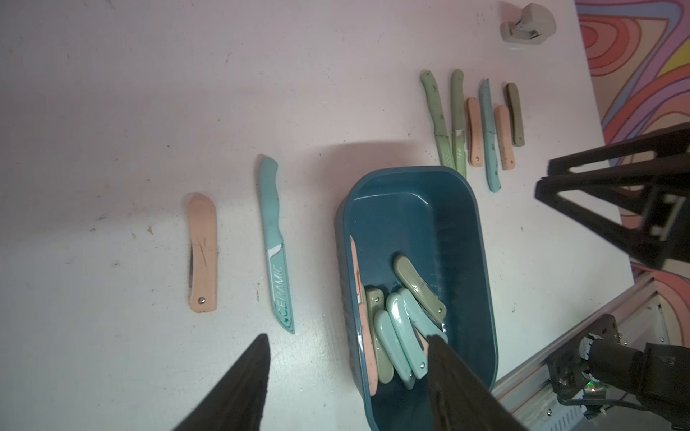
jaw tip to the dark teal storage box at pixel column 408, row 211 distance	23 cm.
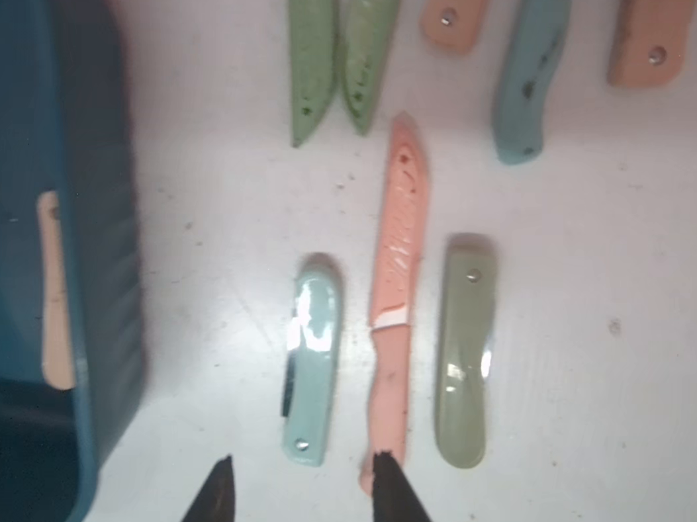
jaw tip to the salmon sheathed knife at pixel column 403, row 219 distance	12 cm.
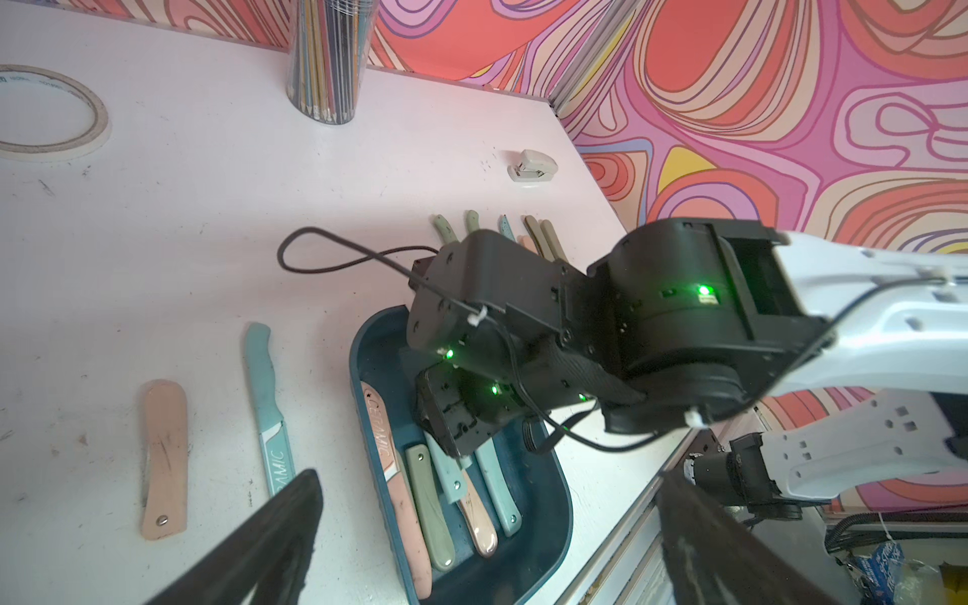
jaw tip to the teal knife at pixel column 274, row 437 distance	25 cm.
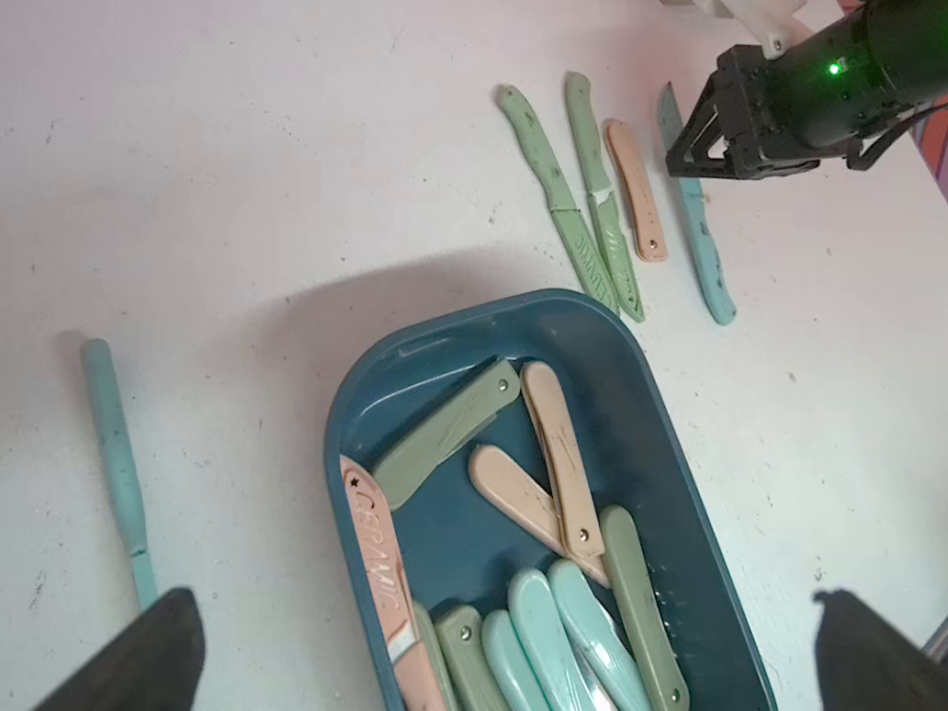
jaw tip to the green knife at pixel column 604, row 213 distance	33 cm.
